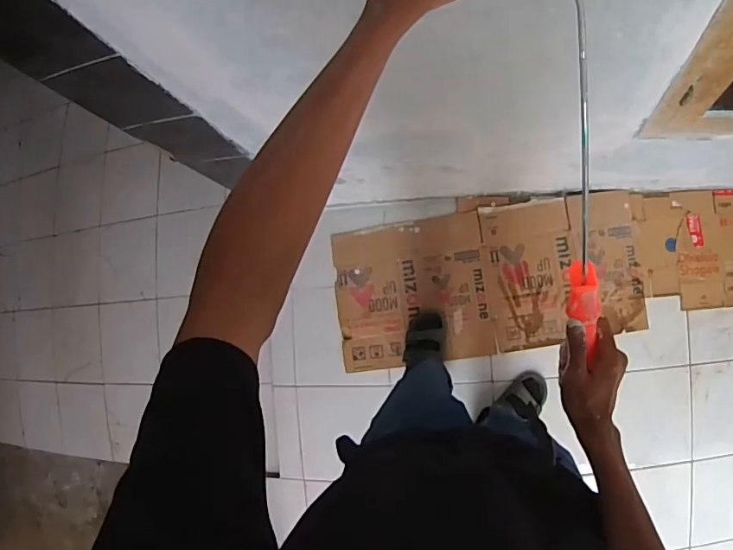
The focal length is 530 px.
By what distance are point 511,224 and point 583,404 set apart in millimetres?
1099

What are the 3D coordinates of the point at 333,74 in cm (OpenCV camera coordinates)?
(-2.8, -14.3, 36.5)

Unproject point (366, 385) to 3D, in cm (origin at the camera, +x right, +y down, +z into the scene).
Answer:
(-0.7, 32.9, 158.1)

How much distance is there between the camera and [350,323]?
1.612 metres

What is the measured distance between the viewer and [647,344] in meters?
1.394

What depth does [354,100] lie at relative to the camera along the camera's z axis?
1.221 ft

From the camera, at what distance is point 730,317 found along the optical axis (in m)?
1.335

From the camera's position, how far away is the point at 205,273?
346 millimetres

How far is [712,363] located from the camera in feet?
4.355

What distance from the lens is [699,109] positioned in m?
0.838

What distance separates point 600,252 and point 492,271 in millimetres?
326

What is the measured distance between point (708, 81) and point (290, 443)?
1516mm

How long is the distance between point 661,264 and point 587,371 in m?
1.145

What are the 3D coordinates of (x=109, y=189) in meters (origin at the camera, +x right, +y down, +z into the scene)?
(-1.083, -0.335, 2.005)

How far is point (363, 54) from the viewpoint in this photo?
0.364 m

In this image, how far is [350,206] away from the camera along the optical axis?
1.654 meters
